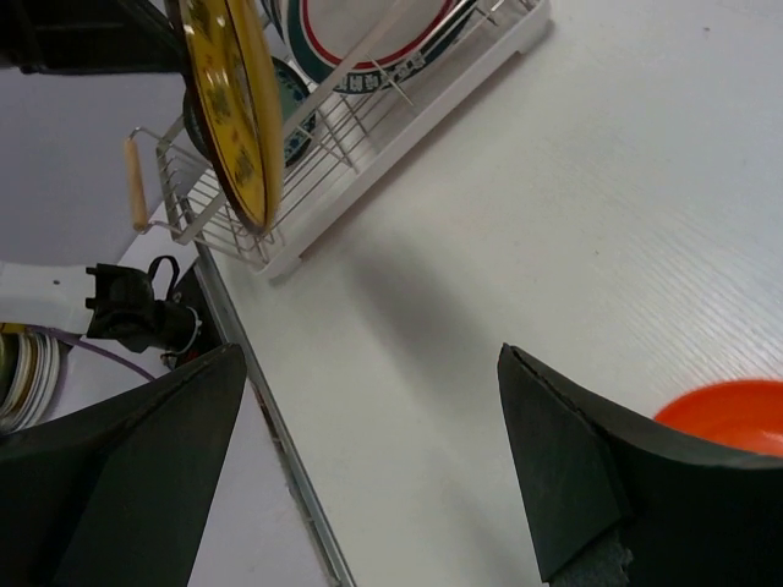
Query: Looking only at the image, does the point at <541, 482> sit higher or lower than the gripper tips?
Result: The point at <541, 482> is lower in the image.
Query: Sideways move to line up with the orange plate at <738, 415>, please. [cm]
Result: 21.9 cm to the right to line up with the orange plate at <738, 415>.
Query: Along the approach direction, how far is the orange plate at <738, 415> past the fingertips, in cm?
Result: Roughly 4.9 cm.
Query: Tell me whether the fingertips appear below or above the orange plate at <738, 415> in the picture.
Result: The fingertips appear above the orange plate at <738, 415> in the picture.
